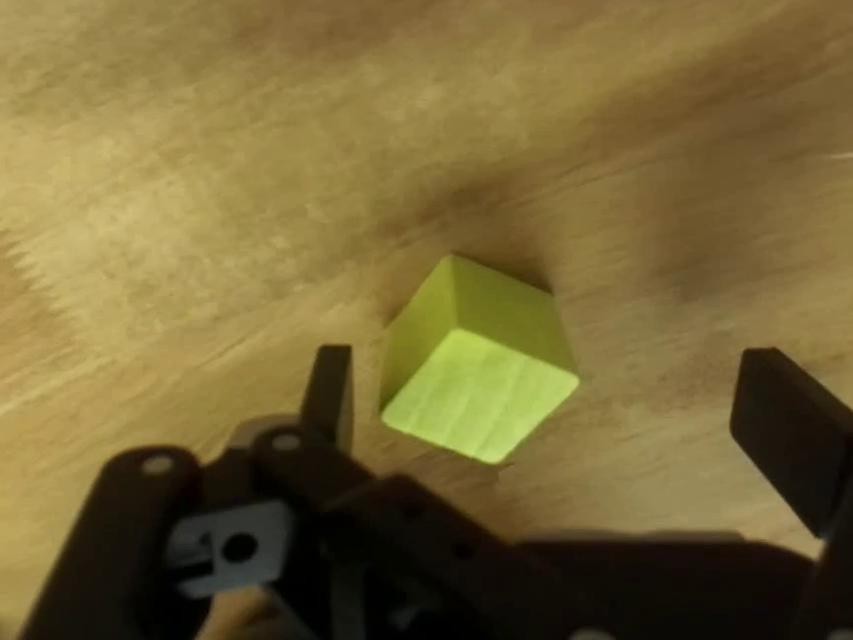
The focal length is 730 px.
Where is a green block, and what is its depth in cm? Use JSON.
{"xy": [479, 375], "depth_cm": 15.0}
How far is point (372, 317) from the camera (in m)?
0.18
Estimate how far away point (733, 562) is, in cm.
9.2
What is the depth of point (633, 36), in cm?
15.0
